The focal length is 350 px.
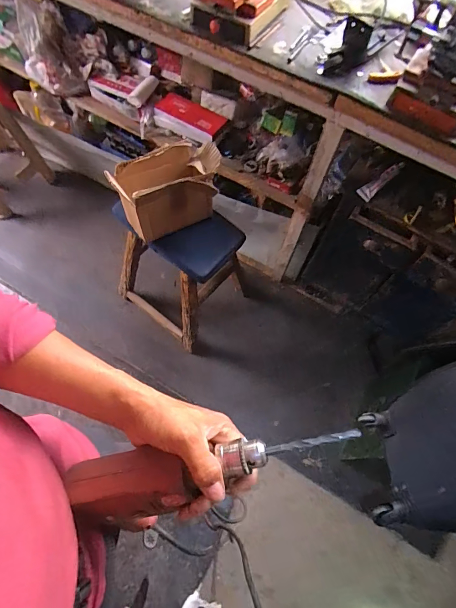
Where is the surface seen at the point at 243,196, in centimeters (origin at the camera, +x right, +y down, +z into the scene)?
(5.1, -34.7, 112.7)

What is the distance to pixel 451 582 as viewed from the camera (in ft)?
3.240

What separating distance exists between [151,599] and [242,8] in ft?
4.814

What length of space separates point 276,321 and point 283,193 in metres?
0.463

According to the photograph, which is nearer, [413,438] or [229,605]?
[413,438]

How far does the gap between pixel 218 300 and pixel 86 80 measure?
32.24 inches

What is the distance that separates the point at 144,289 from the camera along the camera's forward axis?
1230 mm

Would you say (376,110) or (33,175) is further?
(33,175)

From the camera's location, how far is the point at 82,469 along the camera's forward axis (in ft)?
1.138

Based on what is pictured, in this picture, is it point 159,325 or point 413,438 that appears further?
point 159,325

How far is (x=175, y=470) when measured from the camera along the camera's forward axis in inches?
12.49

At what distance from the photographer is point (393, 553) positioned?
102.6 centimetres

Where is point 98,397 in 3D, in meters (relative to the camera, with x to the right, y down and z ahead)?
(-0.122, 0.088, 0.328)

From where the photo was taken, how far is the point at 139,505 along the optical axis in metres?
0.323

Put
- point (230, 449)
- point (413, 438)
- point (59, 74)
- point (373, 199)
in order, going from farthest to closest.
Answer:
point (59, 74) > point (373, 199) > point (413, 438) > point (230, 449)

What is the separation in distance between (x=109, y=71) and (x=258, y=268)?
80.6 cm

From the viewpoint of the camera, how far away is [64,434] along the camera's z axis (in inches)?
15.71

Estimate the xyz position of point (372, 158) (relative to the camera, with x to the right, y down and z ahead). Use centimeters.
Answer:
(36.9, -37.1, 88.9)

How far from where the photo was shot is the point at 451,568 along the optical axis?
999 mm

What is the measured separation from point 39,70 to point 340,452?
1556 mm

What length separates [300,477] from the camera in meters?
1.116

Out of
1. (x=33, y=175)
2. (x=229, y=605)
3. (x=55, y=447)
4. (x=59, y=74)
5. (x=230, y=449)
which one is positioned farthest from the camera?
(x=33, y=175)

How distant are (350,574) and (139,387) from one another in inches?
42.44
